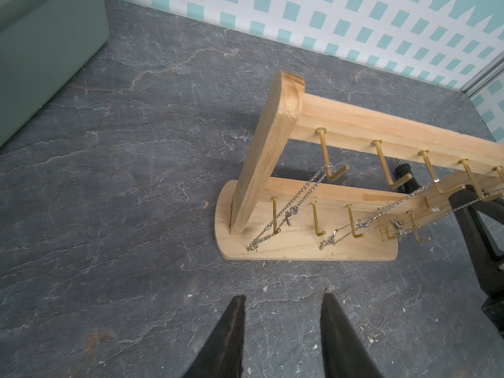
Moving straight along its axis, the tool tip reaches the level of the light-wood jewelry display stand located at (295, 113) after 0.06 m.
